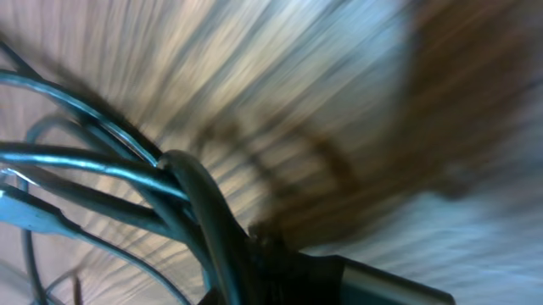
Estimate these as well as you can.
In the comparison between the spot at pixel (481, 108) and the spot at pixel (179, 58), the closer to the camera is the spot at pixel (481, 108).
Of the spot at pixel (182, 249) and the spot at pixel (112, 58), the shallower in depth is the spot at pixel (112, 58).
Checking the spot at pixel (27, 241) against the spot at pixel (506, 262), the farther from the camera turns out to be the spot at pixel (27, 241).
The camera sees the spot at pixel (123, 52) at a depth of three inches.
